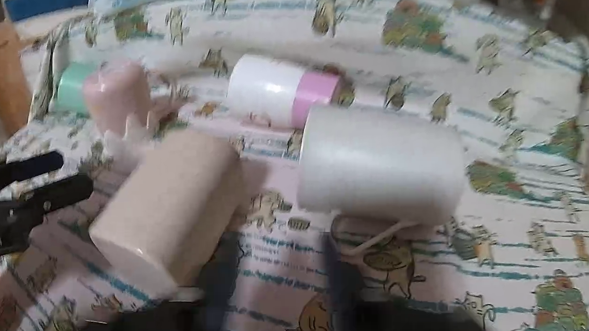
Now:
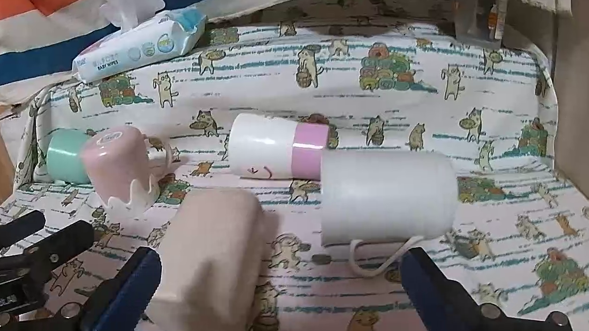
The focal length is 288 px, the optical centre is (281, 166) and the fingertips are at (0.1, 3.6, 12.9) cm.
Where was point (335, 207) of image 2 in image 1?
[315, 167]
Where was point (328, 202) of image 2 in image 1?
[307, 160]
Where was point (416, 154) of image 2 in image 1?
[427, 126]
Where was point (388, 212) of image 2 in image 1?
[376, 185]
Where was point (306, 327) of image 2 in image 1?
[259, 296]
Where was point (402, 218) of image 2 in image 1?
[391, 194]
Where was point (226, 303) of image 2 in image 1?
[172, 251]
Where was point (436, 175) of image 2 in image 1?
[441, 152]
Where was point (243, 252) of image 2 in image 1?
[204, 200]
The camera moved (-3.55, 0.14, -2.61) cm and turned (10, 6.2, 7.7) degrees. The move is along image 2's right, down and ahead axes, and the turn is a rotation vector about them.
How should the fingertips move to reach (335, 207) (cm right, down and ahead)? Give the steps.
Match in image 1: (315, 167)
Lens distortion: small
Without the rotation = (315, 167) rotated by (-10, -6.2, -7.7) degrees = (287, 215)
Shift in x = 287 − 335 = -48 px
Pixels from centre = 287 − 281 = 6 px
Depth = (focal length × move right − pixels from centre × move ahead) ÷ shift = (288 × (-3.55) − 6 × (-2.61)) ÷ (-48) = (-1022.4 − (-15.66)) ÷ (-48) = -1006.74 ÷ (-48) = 21.0 cm
Right of the camera ≈ 4.0 cm
Down from the camera ≈ 3.1 cm
Offset = (right, down, depth) − fingertips = (4.0, 3.1, 21.0) − (0.1, 3.6, 12.9) = (3.9, -0.5, 8.1) cm
Would the fingertips close on that exact spot? no
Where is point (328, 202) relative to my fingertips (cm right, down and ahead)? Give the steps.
Match in image 1: (307, 160)
Lens distortion: small
Without the rotation = (307, 160) rotated by (-10, -6.2, -7.7) degrees = (278, 209)
Shift in x = 278 − 328 = -50 px
Pixels from centre = 278 − 281 = -3 px
Depth = (focal length × move right − pixels from centre × move ahead) ÷ shift = (288 × (-3.55) − (-3) × (-2.61)) ÷ (-50) = (-1022.4 − 7.83) ÷ (-50) = -1030.23 ÷ (-50) = 20.6 cm
Right of the camera = (x − centre x) × depth ÷ focal length = (328 − 281) × 20.6 ÷ 288 = 3.4 cm
Down from the camera = (y − centre y) × depth ÷ focal length = (202 − 166) × 20.6 ÷ 288 = 2.6 cm
Offset = (right, down, depth) − fingertips = (3.4, 2.6, 20.6) − (0.1, 3.6, 12.9) = (3.3, -1.0, 7.7) cm
Would the fingertips close on that exact spot? no
